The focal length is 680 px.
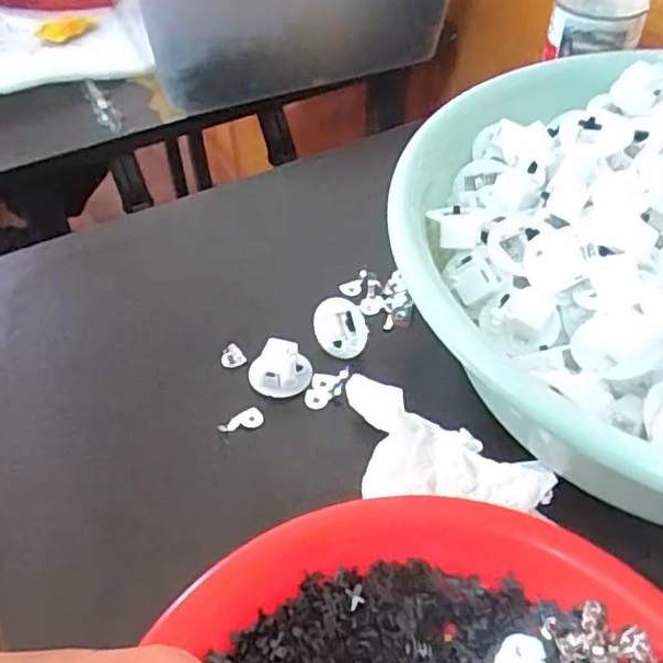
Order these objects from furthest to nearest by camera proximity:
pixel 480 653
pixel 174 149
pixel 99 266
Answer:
pixel 174 149 → pixel 99 266 → pixel 480 653

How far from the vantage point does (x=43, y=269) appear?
1.403 ft

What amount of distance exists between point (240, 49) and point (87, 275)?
228mm

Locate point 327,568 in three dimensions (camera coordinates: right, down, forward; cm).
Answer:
(-0.2, 9.5, 27.3)

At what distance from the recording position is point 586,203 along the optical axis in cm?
31.2

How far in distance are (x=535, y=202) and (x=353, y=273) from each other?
0.125 m

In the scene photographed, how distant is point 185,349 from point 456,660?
216 mm

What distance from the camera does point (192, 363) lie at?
377 mm

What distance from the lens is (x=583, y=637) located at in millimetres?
252

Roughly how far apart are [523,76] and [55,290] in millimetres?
303

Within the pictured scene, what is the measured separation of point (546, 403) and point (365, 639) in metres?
0.113

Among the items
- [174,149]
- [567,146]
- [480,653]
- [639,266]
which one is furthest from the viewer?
[174,149]

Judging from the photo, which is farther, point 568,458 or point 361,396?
point 361,396

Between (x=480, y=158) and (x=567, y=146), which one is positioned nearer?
(x=567, y=146)

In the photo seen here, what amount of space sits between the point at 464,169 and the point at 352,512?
0.618 ft

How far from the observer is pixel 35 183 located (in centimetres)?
55.5

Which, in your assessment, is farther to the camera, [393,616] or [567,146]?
[567,146]

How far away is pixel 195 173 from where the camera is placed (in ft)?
2.054

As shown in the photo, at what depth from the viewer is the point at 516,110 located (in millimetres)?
384

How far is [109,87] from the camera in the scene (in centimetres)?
58.8

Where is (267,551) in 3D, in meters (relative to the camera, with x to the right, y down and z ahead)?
(-0.025, 0.088, 0.271)

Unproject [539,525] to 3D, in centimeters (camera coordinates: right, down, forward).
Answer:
(8.5, 8.0, 27.7)

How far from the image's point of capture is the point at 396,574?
274 millimetres
